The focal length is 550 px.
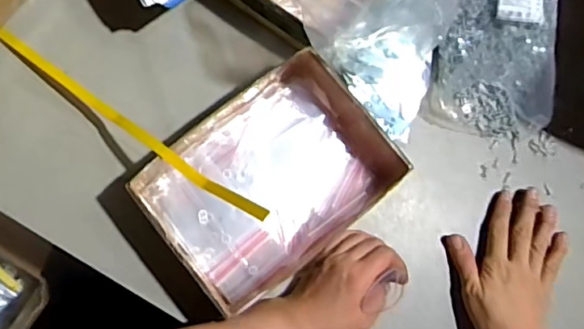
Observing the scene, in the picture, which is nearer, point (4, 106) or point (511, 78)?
point (4, 106)

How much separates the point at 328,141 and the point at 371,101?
6.9cm

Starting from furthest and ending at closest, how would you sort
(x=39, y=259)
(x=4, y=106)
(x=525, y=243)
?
(x=39, y=259)
(x=525, y=243)
(x=4, y=106)

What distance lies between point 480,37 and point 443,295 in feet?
0.965

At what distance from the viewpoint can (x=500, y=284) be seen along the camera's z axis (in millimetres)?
619

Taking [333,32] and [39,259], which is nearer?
[333,32]

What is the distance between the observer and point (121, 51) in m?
0.648

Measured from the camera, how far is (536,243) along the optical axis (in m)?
0.658

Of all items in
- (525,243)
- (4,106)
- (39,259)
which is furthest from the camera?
(39,259)

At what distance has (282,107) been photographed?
625mm

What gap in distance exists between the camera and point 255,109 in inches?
24.60

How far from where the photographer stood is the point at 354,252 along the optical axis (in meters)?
0.594

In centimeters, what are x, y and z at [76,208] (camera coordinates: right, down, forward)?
(-24.5, 5.1, 59.9)

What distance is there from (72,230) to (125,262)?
0.234ft

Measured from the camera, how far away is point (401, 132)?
0.667 metres

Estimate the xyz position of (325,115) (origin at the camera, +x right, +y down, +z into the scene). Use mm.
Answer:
(37, -56, 641)

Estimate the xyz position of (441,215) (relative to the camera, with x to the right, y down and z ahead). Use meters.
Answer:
(0.169, 0.058, 0.666)

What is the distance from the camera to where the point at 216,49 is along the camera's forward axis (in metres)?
0.656

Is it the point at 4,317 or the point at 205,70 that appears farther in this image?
the point at 4,317

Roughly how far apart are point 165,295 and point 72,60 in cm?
30.5

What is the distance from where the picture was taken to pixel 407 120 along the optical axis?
0.664 m

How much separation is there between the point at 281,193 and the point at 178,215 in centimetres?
11.6

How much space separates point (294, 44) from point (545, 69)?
278mm
